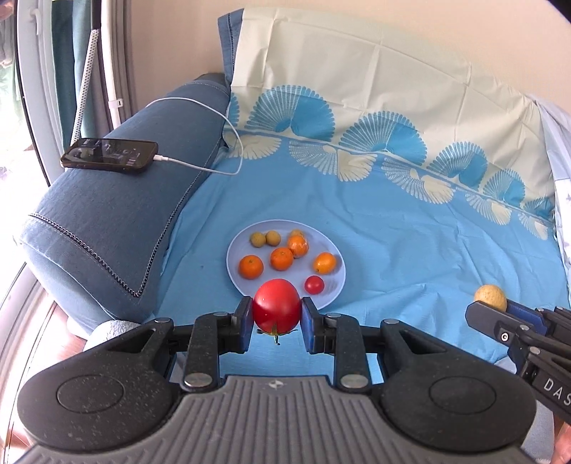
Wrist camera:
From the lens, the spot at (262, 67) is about 61 centimetres away.
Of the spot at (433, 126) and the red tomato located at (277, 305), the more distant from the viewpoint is the spot at (433, 126).
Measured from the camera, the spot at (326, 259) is 43 centimetres away.
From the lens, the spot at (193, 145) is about 49 centimetres away.
